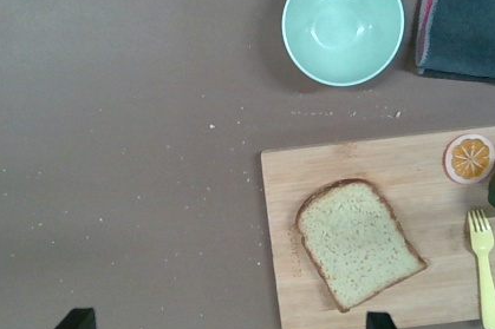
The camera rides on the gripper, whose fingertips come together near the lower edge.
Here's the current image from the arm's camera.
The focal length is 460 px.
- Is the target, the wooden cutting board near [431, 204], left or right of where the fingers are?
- Right
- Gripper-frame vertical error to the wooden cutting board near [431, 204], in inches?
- Down: 1.5 in
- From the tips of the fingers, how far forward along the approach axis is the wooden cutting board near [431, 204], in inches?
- 14.0 in
